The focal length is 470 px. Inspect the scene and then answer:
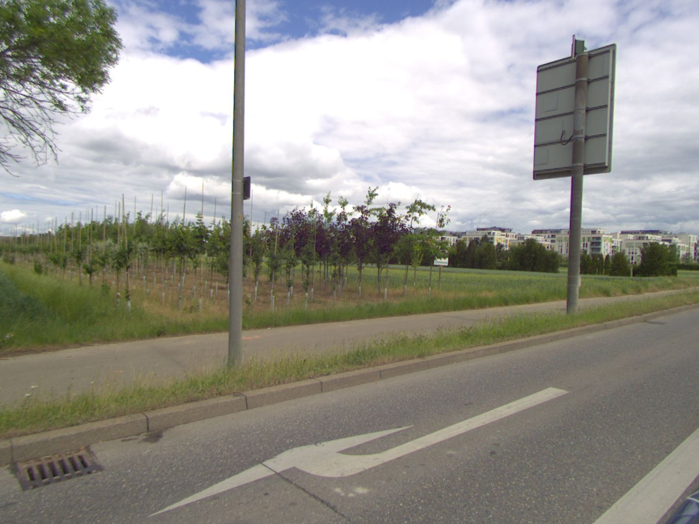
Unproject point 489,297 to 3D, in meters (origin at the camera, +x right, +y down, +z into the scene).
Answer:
(6.60, 1.65, 22.90)

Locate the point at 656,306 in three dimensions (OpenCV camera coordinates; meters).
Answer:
(9.38, 1.32, 15.07)

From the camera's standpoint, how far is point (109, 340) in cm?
1037

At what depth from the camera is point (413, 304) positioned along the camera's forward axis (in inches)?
755

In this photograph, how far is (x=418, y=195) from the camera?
26861 millimetres

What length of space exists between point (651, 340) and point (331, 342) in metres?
6.56

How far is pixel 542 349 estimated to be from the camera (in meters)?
8.53

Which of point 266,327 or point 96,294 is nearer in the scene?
point 266,327

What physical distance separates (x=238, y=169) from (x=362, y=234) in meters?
19.8

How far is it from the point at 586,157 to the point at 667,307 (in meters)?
5.59

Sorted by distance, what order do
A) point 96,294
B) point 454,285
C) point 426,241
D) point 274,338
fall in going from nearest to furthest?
point 274,338 < point 96,294 < point 426,241 < point 454,285

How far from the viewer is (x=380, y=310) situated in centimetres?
1749

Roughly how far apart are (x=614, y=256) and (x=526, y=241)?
12669 millimetres

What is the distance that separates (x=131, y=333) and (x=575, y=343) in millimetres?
9624

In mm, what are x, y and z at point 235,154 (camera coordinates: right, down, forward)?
(-1532, -1389, 6237)

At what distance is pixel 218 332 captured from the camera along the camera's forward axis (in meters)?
12.3

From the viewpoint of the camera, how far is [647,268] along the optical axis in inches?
2507

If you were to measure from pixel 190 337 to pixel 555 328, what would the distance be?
325 inches

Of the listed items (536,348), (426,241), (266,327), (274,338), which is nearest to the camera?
(536,348)

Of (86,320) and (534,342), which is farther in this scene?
(86,320)

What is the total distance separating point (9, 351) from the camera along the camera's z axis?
8.77 metres

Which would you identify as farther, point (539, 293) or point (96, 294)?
point (539, 293)

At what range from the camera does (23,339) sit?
9350 millimetres
